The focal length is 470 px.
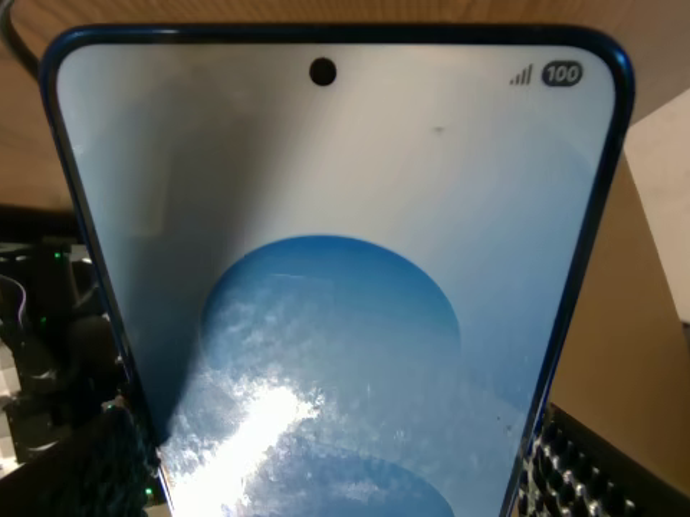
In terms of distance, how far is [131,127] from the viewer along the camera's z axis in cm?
6.5

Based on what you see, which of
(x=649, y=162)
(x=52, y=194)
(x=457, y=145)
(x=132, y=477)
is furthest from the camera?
(x=649, y=162)

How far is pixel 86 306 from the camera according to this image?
43.5 centimetres

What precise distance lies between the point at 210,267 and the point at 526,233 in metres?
0.05

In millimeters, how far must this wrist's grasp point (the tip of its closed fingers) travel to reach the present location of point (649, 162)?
907

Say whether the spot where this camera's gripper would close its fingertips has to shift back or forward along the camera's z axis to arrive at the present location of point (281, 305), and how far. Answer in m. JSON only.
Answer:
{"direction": "back", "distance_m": 0.020}

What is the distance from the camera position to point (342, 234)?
7.0 cm

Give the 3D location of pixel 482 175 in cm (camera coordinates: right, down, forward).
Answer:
(1.9, -1.1, 6.5)

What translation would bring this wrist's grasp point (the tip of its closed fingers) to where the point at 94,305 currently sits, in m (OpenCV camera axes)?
(-0.237, 0.011, 0.346)

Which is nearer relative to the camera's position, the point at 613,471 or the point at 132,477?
the point at 613,471

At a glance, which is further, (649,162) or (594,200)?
(649,162)

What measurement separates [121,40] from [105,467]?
6.6 centimetres

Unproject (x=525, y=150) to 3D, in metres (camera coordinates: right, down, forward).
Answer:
(0.024, -0.015, 0.063)

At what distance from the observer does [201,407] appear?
0.09m

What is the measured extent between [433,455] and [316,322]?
1.40 inches

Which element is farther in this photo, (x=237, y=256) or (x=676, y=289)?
(x=676, y=289)

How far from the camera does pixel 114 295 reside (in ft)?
0.25

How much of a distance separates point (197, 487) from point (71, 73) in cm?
7.9

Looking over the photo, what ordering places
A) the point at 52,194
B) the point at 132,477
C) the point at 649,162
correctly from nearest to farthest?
1. the point at 132,477
2. the point at 52,194
3. the point at 649,162

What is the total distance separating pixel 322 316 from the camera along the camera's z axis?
7.6cm

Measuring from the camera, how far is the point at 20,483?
6.0cm

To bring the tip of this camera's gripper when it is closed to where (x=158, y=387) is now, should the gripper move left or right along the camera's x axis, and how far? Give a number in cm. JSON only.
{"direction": "left", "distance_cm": 3.2}

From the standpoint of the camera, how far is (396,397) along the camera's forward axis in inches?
3.21

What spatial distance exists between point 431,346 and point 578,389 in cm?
90.9

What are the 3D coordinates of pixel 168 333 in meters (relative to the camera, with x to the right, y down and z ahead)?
(-0.030, 0.013, 0.079)

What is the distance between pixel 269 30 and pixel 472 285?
4.6 centimetres

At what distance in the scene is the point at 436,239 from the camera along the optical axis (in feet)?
0.23
